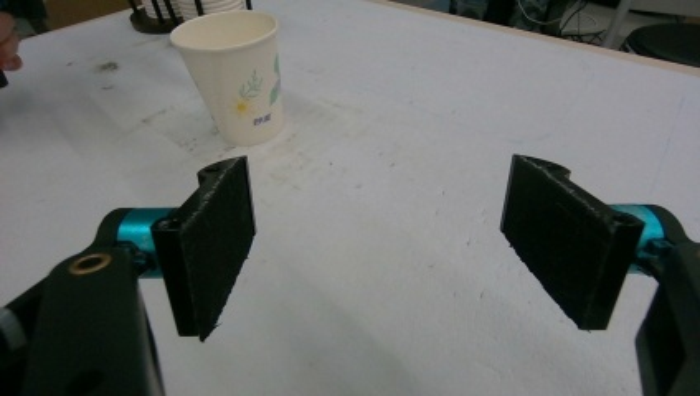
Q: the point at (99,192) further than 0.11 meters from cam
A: Yes.
